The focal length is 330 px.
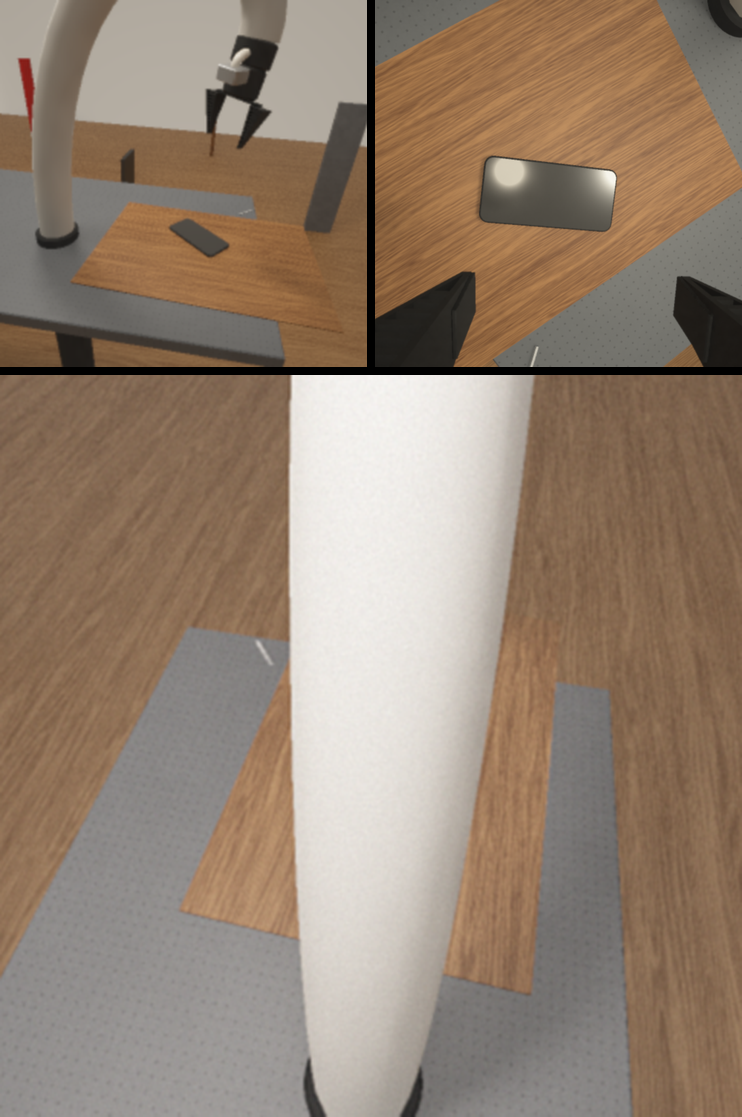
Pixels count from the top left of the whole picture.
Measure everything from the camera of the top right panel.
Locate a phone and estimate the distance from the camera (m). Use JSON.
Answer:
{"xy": [547, 194], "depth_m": 0.355}

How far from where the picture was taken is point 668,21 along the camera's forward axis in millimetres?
379

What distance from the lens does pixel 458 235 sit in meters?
0.348

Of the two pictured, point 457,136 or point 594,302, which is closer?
point 457,136

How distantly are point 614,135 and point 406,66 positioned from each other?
22.5cm

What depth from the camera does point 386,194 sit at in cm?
33.2

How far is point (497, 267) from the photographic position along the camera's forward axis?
35.8 cm

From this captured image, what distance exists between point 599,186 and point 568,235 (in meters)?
0.064

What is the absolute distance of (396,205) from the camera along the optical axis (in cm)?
33.4

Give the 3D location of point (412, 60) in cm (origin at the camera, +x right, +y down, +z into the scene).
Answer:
(-14.3, -12.0, 32.8)

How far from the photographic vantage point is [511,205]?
34.8cm

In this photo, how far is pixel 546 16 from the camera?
351 millimetres

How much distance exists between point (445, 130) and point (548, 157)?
109 mm

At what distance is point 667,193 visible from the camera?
0.390 metres

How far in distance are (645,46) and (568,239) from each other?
0.231 metres

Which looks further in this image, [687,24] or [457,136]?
[687,24]

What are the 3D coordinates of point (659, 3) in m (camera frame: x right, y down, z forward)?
(0.113, -0.202, 0.376)

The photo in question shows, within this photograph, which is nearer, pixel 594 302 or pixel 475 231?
pixel 475 231
